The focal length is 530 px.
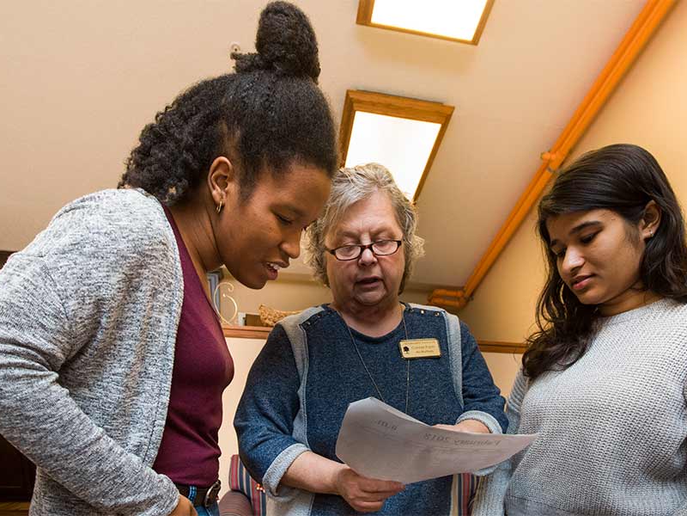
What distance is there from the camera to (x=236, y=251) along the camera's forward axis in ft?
2.80

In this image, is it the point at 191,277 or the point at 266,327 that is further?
the point at 266,327

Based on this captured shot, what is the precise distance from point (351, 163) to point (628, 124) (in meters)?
1.25

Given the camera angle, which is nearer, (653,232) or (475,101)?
(653,232)

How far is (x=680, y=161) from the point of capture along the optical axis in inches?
76.7

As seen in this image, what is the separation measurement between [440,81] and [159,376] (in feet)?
6.59

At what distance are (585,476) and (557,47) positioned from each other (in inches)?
72.4

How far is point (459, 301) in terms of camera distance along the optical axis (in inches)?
143

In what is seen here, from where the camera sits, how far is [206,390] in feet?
2.55

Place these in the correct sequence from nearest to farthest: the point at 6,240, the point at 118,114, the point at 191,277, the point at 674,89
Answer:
1. the point at 191,277
2. the point at 674,89
3. the point at 118,114
4. the point at 6,240

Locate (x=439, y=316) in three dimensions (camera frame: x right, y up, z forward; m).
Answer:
(0.24, -0.15, 1.31)

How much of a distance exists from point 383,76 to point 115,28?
110 centimetres

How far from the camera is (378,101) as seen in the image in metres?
2.37

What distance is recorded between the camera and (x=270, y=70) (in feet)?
2.85

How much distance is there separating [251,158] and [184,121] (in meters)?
0.13

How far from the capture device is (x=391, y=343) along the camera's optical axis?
1227 millimetres

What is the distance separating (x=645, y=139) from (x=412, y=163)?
102cm

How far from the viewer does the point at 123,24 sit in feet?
6.79

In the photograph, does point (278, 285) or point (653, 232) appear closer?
point (653, 232)

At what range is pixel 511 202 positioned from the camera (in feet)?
9.67

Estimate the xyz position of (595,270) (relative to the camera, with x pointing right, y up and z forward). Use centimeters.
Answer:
(53, -3, 111)

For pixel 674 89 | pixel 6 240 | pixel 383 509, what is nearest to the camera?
pixel 383 509

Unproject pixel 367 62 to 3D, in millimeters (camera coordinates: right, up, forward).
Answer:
(101, 836, 2266)
